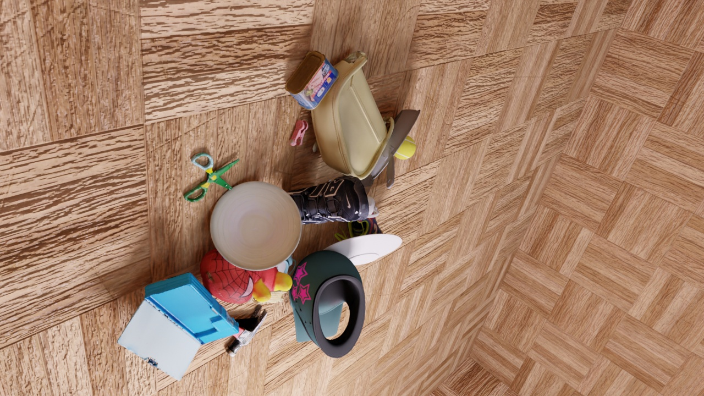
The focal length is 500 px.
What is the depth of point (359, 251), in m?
1.343
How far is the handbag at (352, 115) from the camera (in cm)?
107.1
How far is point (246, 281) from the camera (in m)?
1.009
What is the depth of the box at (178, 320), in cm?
98.6
